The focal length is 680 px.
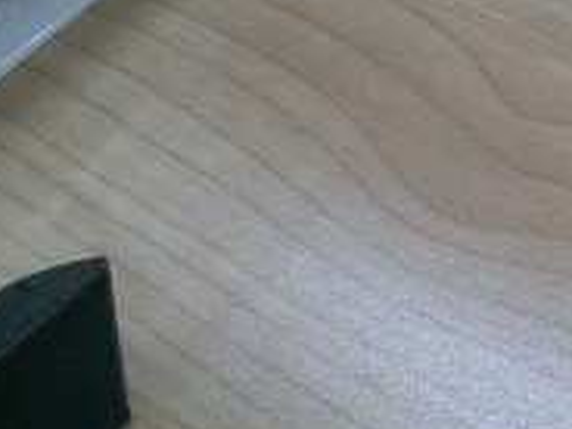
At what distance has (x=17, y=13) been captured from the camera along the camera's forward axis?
0.16 m

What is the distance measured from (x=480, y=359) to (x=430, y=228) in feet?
0.09

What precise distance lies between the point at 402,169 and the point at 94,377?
7.3 cm

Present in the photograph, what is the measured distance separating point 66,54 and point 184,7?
0.03 meters

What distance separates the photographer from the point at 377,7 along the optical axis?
0.15 metres

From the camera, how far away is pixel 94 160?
5.83 inches

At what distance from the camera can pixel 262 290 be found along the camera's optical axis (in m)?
0.13

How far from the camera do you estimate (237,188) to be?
14.0cm

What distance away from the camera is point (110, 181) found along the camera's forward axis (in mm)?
146

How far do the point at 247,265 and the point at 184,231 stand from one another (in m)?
0.01

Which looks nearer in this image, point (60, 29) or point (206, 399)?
point (206, 399)

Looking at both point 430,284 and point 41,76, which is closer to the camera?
point 430,284

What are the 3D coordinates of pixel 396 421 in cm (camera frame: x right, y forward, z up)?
(2.0, 11.6, -3.7)

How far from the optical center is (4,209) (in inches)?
5.78

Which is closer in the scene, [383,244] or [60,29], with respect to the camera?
[383,244]

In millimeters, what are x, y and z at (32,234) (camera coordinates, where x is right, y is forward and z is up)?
(-50, 144, -4)

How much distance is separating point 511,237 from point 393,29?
0.181ft

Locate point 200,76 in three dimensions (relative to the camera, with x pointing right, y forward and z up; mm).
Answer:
(-18, 153, 30)

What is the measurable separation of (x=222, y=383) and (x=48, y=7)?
92mm

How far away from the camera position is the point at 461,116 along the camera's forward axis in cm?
13.9

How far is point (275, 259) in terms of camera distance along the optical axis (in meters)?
0.13
